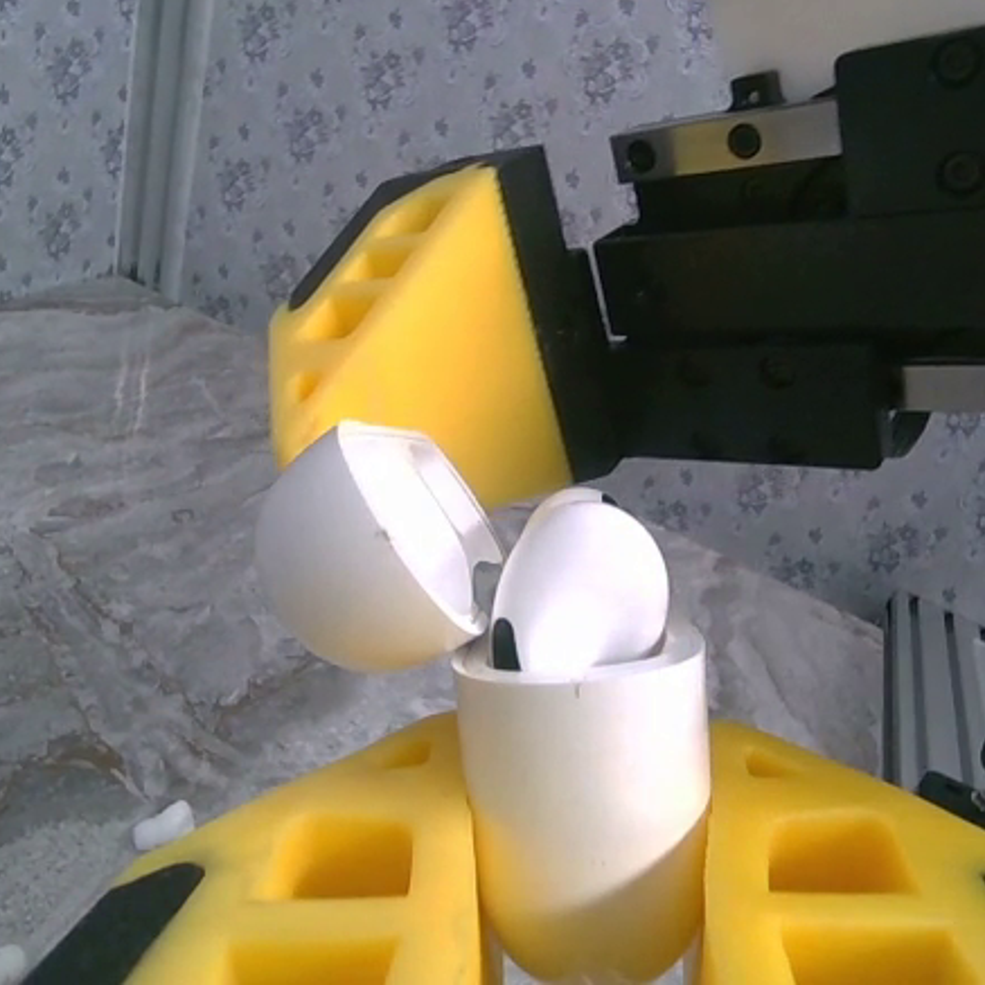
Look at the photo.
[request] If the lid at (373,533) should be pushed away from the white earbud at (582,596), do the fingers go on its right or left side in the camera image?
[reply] Right.
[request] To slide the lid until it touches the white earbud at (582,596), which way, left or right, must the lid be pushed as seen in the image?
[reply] Right.
